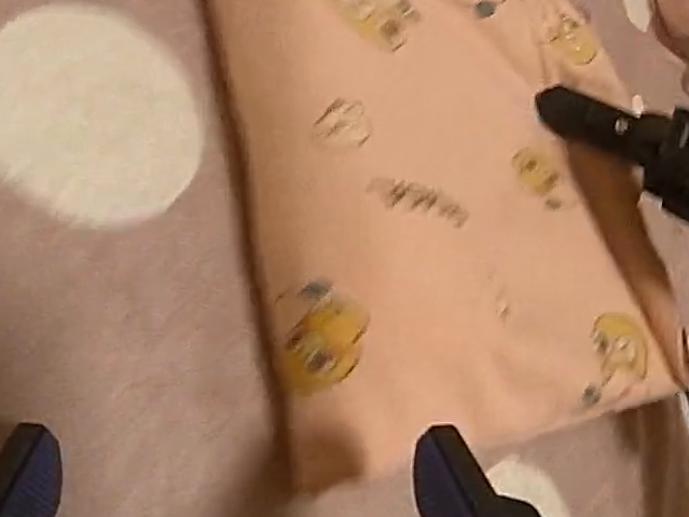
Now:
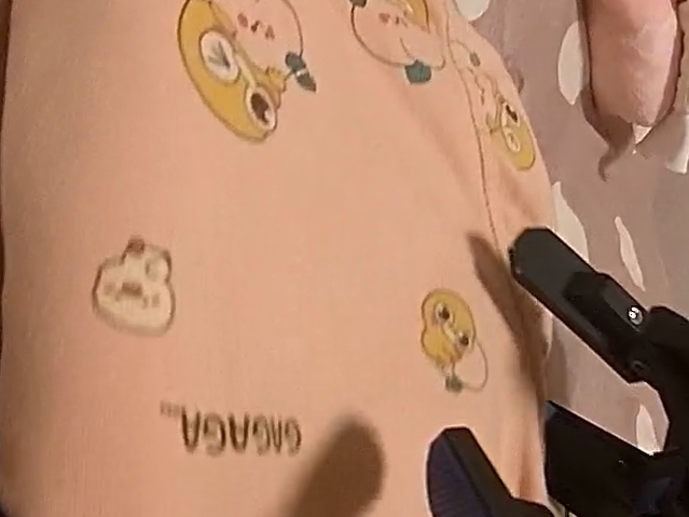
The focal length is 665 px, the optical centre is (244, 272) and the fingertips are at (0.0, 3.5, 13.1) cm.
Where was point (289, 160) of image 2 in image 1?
[407, 58]
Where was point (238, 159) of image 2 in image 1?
[383, 61]
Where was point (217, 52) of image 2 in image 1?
[353, 1]
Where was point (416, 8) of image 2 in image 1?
out of view
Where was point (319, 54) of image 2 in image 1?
[417, 0]
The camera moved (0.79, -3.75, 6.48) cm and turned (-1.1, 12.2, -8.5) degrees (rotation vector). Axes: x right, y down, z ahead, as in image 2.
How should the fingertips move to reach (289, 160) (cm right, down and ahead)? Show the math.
Match in image 1: (407, 58)
Lens distortion: too large to triangulate
Depth by eye ~ 12.8 cm
Right of the camera = (x - centre x) * depth / focal length = (289 - 244) * 12.8 / 665 = 0.9 cm
Down from the camera = (y - centre y) * depth / focal length = (160 - 272) * 12.8 / 665 = -2.2 cm
From the fingertips = (right, down, depth) - fingertips = (0.9, -2.2, 12.8) - (0.0, 3.5, 13.1) = (0.9, -5.7, -0.3) cm
Between the fingers? no
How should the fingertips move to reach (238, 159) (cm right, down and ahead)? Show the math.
Match in image 1: (383, 61)
Lens distortion: too large to triangulate
Depth by eye ~ 11.7 cm
Right of the camera = (x - centre x) * depth / focal length = (238 - 244) * 11.7 / 665 = -0.1 cm
Down from the camera = (y - centre y) * depth / focal length = (159 - 272) * 11.7 / 665 = -2.0 cm
From the fingertips = (right, down, depth) - fingertips = (-0.1, -2.0, 11.7) - (0.0, 3.5, 13.1) = (-0.1, -5.5, -1.4) cm
Between the fingers? no
